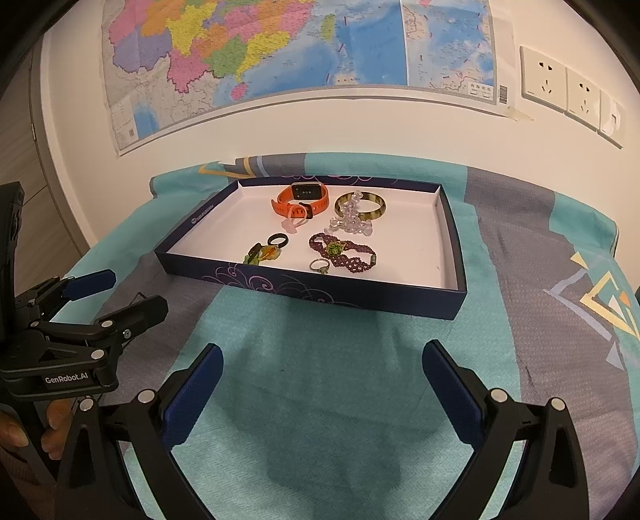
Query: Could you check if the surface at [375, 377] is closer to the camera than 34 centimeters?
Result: yes
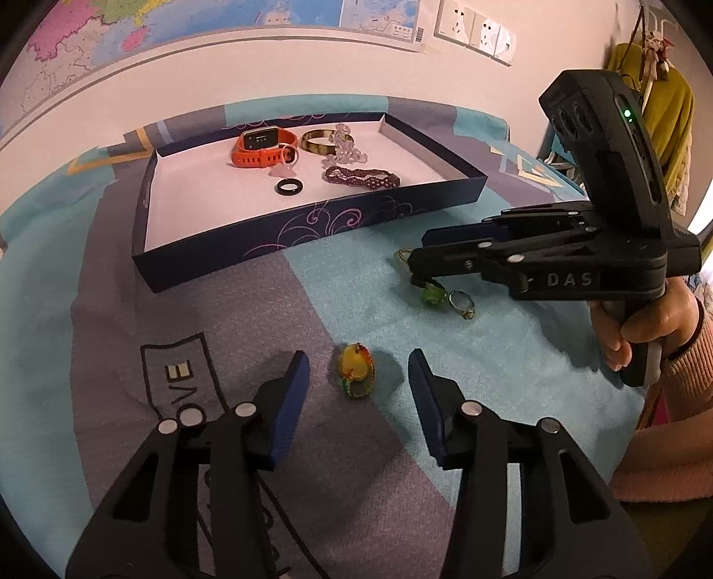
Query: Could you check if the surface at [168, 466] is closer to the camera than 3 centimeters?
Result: no
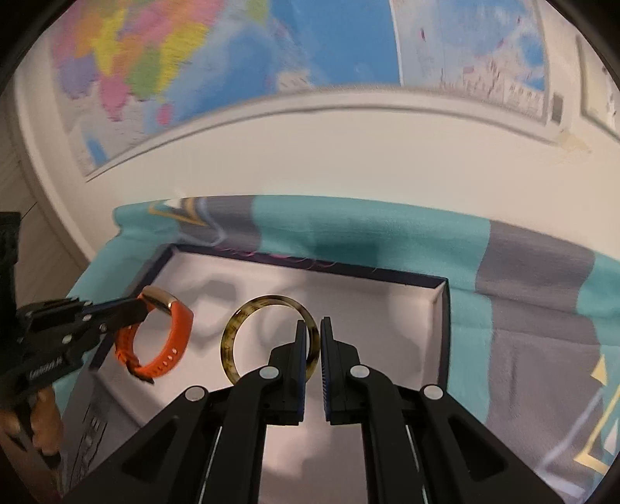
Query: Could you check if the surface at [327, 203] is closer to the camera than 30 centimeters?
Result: yes
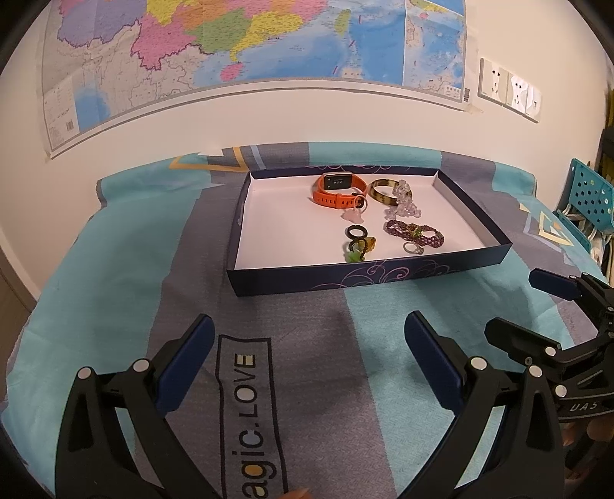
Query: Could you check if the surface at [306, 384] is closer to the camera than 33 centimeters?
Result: yes
